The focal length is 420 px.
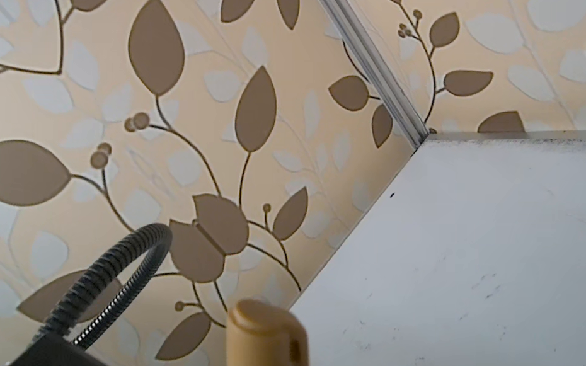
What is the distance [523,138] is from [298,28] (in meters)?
0.443

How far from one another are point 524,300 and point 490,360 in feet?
0.261

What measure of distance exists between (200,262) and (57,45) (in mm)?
419

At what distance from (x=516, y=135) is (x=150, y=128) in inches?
24.76

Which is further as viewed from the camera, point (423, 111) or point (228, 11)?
point (423, 111)

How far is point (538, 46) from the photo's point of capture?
626mm

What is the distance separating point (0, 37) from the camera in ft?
1.970

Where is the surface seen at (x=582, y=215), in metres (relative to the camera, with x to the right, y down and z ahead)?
(0.356, 0.037, 0.548)

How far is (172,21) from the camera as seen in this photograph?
0.716m

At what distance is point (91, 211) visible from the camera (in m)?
0.681

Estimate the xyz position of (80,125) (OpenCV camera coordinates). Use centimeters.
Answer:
(-34.6, -8.8, 66.2)

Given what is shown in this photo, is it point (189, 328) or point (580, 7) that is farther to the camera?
point (189, 328)

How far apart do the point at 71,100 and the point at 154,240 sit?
563 millimetres

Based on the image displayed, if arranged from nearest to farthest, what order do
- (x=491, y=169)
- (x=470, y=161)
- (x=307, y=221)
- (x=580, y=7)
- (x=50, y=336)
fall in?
1. (x=50, y=336)
2. (x=580, y=7)
3. (x=491, y=169)
4. (x=470, y=161)
5. (x=307, y=221)

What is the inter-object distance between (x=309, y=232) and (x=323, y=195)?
78mm

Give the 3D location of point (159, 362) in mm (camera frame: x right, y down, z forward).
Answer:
(-242, 302, 756)

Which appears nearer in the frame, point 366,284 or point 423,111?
point 366,284

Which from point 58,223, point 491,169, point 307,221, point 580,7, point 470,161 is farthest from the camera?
point 307,221

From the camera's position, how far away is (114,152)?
27.15 inches

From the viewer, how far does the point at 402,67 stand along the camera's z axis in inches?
33.96

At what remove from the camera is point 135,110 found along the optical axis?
0.699m

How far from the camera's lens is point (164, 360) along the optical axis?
0.759 meters

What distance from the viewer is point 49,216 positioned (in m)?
0.652
